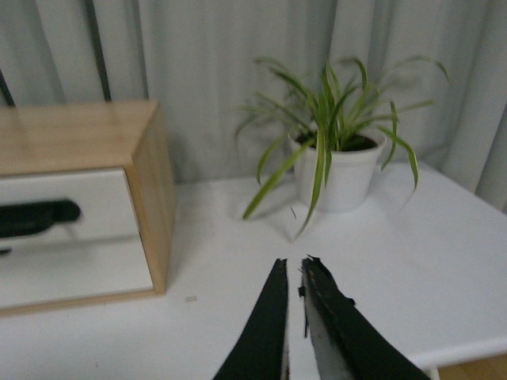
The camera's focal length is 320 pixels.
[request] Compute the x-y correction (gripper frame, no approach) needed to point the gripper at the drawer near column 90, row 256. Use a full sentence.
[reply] In the gripper's own frame, pointing the fingers straight at the drawer near column 90, row 256 calls for a shift of 20.6cm left and 18.6cm down.
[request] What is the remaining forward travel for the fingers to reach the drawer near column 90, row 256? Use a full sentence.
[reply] Along the tool axis, the drawer near column 90, row 256 sits beyond the tool tip by 21.3cm.
